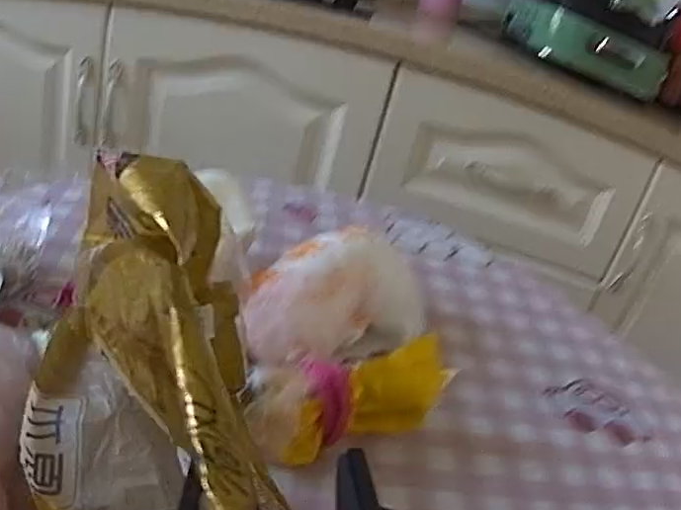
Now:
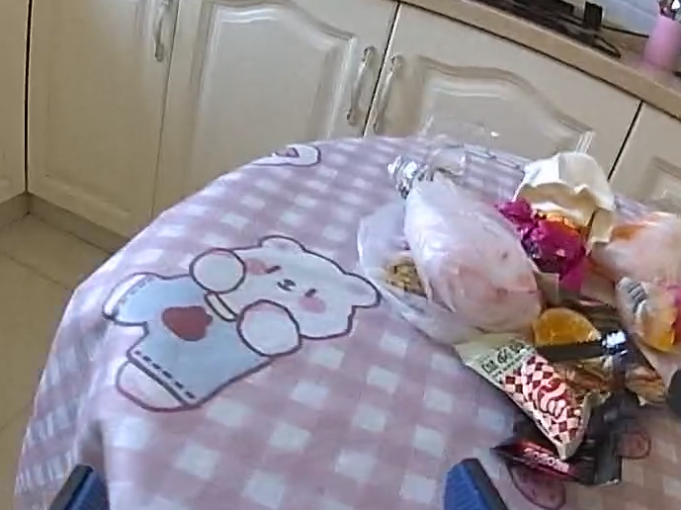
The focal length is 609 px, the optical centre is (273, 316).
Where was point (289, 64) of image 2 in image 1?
[12, 92]
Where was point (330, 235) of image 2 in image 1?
out of view
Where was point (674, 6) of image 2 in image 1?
out of view
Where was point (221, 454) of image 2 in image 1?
out of view
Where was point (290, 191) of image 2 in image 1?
out of view
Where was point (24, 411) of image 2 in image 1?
out of view
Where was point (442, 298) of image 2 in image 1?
out of view
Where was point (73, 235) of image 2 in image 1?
out of view
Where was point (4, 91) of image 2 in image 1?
out of view
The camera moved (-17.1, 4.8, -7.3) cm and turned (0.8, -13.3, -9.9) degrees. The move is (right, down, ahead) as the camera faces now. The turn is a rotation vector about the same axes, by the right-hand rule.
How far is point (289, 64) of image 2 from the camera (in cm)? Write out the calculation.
In image 1: (12, 92)
Lens distortion: too large to triangulate
Depth by eye ~ 100.1 cm
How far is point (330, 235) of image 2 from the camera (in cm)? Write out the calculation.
In image 1: out of view, so can't triangulate
Depth by eye ~ 32.6 cm
